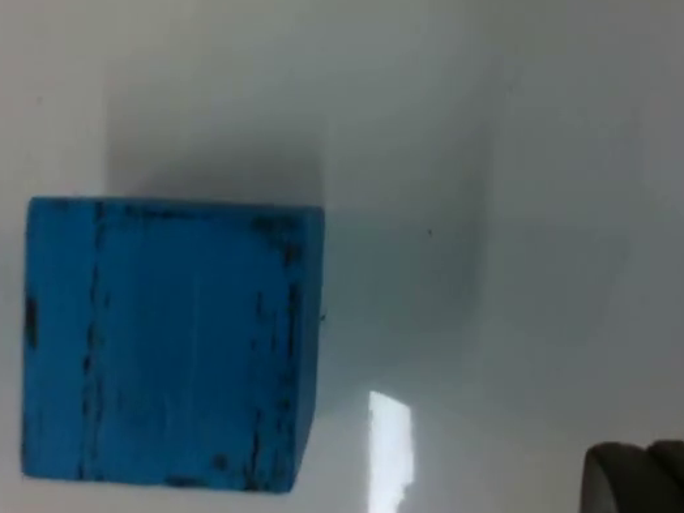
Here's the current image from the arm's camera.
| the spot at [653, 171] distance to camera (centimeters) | 17.9 |
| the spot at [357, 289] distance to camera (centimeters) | 18.4 |
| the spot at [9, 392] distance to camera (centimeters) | 19.1 |
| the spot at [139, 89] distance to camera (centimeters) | 18.6 |
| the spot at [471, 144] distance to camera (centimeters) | 18.1 |
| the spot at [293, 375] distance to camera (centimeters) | 13.7 |
